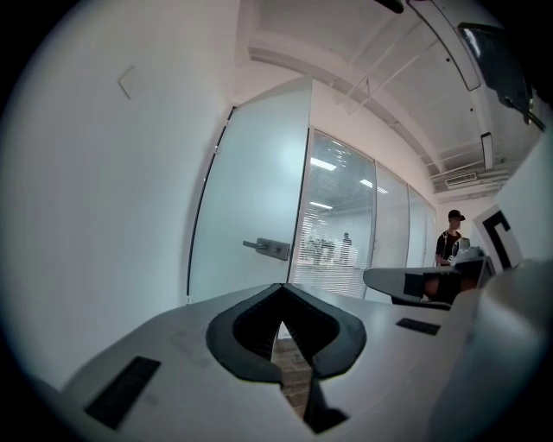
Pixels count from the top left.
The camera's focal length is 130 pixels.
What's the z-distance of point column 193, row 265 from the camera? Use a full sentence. The distance from the camera to point column 193, row 265 is 37 inches.
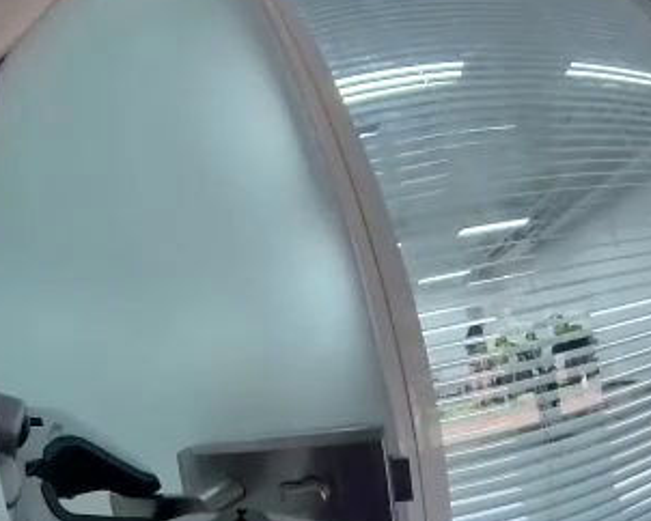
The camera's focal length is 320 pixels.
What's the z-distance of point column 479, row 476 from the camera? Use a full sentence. The distance from the camera to point column 479, row 476 is 12 inches.
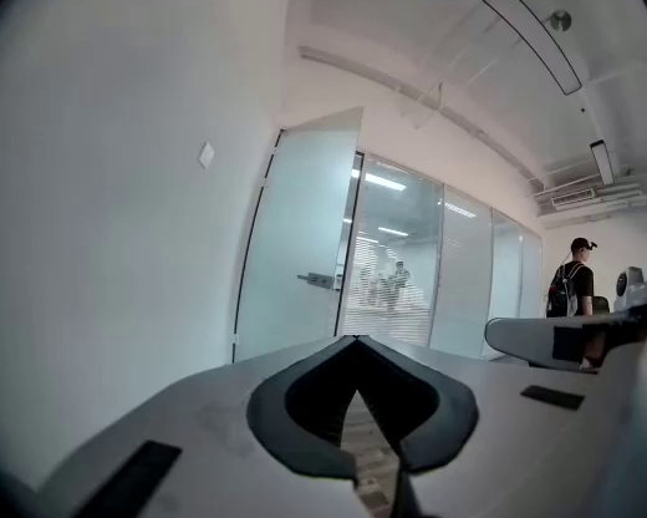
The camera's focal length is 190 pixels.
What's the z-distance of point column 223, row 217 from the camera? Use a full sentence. The distance from the camera to point column 223, row 217 is 42 inches.
